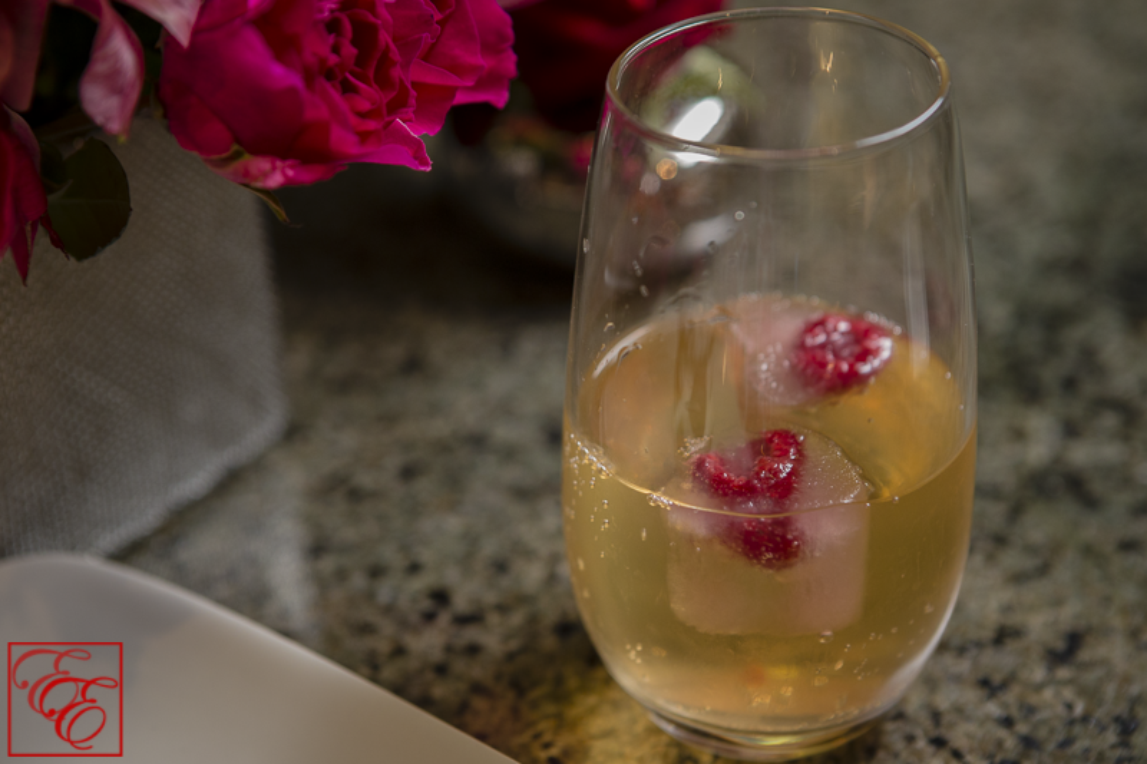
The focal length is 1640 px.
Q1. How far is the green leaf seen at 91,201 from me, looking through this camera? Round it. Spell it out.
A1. eleven inches

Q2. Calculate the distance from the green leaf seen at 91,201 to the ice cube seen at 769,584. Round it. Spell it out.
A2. five inches

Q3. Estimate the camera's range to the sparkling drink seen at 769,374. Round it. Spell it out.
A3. eleven inches

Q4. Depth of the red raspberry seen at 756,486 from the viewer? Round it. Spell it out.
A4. eleven inches

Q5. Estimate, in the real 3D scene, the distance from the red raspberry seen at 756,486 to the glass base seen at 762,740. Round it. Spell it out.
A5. two inches

